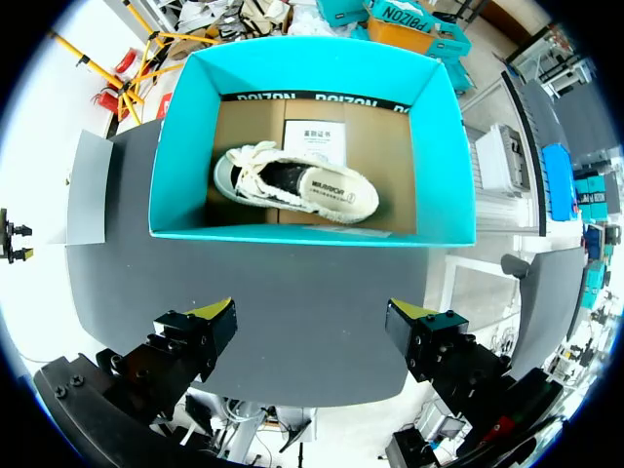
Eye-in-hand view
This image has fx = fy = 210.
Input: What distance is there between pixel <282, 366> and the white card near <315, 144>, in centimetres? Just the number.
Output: 43.3
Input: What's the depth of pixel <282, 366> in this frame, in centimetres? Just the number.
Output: 35.1
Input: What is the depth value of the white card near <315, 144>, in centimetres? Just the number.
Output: 34.6
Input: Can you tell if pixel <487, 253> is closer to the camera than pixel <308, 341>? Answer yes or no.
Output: No
